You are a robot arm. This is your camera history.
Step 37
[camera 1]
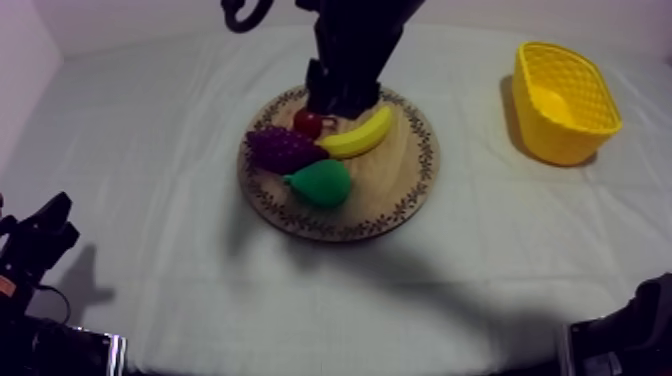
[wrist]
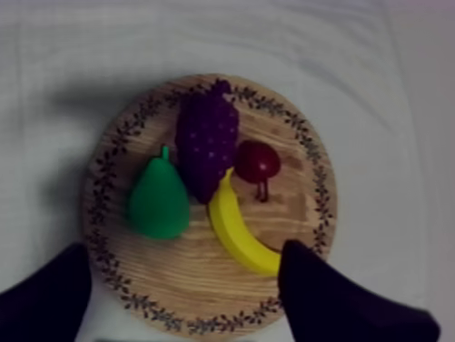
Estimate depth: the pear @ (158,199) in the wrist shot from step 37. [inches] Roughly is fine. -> about 13 inches
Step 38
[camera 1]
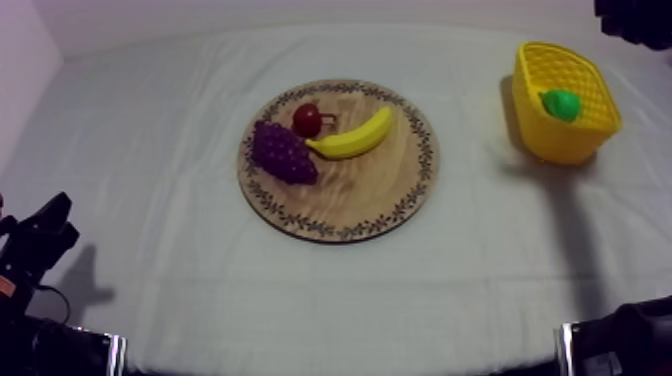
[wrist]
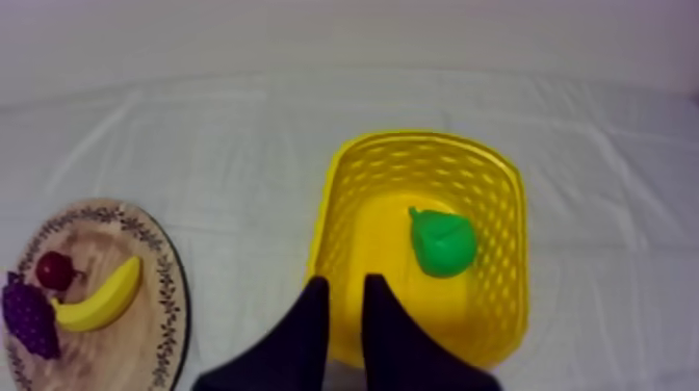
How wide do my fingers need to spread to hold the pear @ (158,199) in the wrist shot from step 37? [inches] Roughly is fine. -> about 2 inches
